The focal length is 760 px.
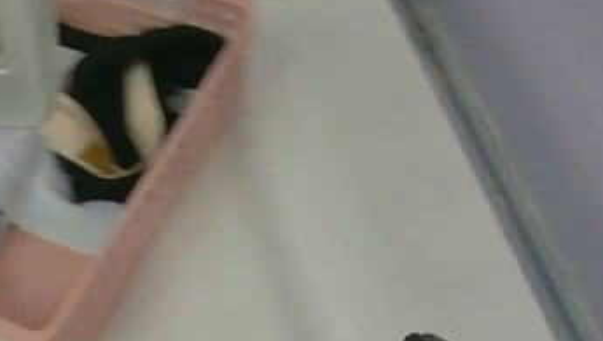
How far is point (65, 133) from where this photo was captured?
51.4cm

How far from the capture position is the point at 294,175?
0.564m

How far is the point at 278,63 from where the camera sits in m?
0.622

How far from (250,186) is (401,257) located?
0.119 m

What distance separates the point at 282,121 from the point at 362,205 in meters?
0.094

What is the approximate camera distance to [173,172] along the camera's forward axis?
1.656 feet

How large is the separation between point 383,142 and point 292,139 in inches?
2.65

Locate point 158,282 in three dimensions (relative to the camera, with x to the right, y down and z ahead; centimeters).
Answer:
(-9.9, 7.7, 50.9)

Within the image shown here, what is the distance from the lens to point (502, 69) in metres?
0.606

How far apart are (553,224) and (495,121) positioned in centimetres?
9.3

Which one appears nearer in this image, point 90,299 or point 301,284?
point 90,299

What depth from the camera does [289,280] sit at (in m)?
0.515

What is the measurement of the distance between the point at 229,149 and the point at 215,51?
72 mm

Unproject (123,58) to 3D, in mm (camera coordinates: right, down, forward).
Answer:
(-130, -80, 546)

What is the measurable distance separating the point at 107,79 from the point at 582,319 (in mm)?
361

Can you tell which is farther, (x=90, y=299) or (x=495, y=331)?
(x=495, y=331)

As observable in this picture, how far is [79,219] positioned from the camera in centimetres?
52.7

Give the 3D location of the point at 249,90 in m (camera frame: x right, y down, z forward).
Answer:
(-0.043, -0.062, 0.607)

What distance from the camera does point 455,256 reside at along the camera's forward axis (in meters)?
0.532

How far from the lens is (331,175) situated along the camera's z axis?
1.853 ft
